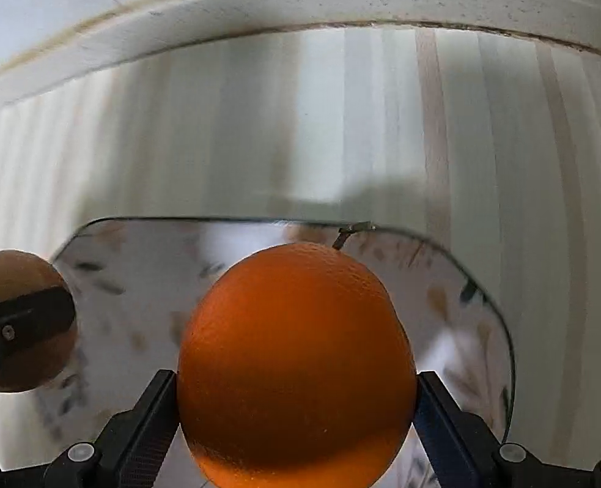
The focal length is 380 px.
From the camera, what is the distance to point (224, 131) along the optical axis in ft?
0.73

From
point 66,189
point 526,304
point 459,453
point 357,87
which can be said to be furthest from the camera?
point 66,189

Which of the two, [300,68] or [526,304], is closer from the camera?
[526,304]

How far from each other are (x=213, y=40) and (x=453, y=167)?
0.18m

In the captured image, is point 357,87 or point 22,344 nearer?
point 22,344

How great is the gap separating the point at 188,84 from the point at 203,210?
9.4 centimetres

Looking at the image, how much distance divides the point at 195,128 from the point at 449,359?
0.646 feet

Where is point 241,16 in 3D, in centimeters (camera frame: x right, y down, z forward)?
(-3.8, -15.2, 21.6)

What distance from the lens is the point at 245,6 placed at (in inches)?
8.16

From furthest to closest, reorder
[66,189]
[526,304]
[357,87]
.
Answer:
[66,189], [357,87], [526,304]

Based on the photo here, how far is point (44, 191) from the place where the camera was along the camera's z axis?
24.9 centimetres

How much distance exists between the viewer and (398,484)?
0.15 meters

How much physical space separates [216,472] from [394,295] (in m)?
0.11

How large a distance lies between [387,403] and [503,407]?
0.09 meters

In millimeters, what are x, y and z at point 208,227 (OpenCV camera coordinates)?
(-46, -9, 184)

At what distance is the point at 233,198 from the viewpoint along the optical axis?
212 millimetres

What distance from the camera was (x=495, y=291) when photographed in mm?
174

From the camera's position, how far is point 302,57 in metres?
0.22

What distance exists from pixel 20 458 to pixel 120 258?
0.711 feet

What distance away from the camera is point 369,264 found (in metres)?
0.17

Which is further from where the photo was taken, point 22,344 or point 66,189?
point 66,189

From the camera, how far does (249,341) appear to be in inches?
3.37

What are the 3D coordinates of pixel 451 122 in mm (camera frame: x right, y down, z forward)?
(85, -70, 195)
